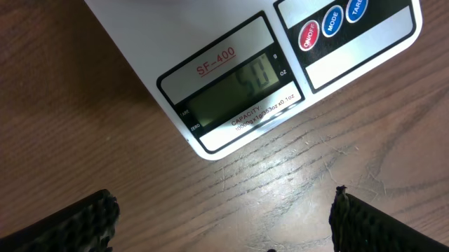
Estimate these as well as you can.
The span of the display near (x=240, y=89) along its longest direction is 5.2 centimeters.
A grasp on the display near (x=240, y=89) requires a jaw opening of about 2.1 centimeters.
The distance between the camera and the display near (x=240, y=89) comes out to 13.0 centimeters.
